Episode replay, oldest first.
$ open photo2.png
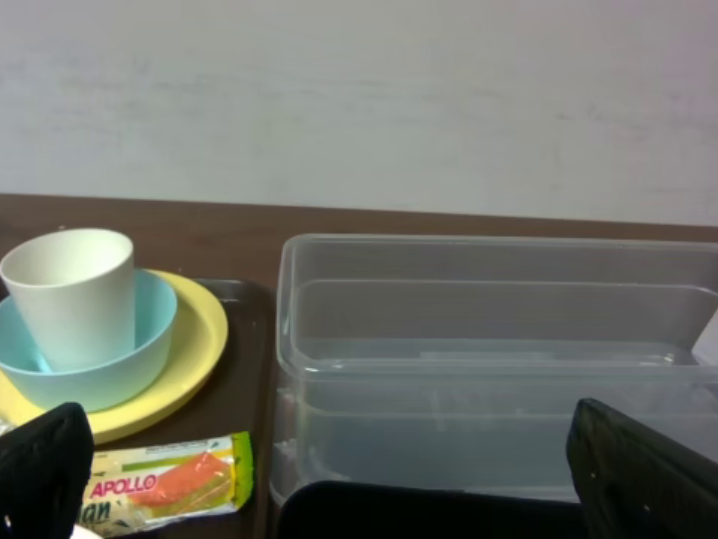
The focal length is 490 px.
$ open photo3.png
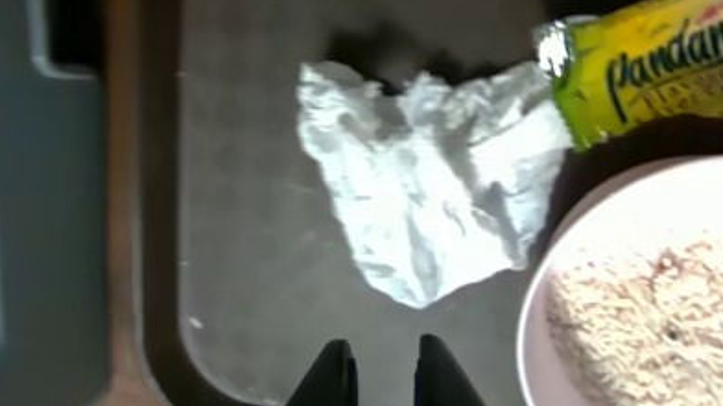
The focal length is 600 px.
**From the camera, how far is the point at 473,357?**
24.1 cm.

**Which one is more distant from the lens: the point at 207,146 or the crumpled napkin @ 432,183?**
The point at 207,146.

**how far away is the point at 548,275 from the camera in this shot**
21.6 cm.

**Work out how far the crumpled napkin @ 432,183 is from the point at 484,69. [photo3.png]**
4.6 cm.

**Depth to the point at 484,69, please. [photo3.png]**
20.6 cm.

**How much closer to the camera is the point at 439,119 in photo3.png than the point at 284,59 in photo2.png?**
33.0 cm.

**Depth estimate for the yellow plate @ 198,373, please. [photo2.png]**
31.6 cm.

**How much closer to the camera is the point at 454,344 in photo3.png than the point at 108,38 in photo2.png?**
25.9 cm.

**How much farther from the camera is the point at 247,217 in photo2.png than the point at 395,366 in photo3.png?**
32.3 cm.

